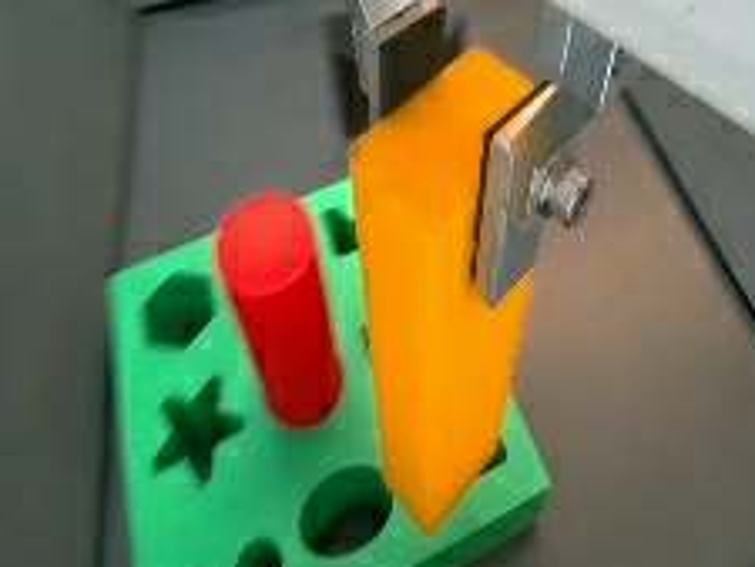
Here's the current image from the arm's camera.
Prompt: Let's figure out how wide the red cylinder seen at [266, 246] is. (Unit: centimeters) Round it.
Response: Somewhere near 4cm.

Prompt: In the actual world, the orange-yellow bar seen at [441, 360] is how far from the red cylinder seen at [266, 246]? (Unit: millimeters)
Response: My estimate is 129mm.

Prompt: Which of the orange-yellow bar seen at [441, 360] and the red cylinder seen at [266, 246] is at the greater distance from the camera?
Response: The red cylinder is further away.

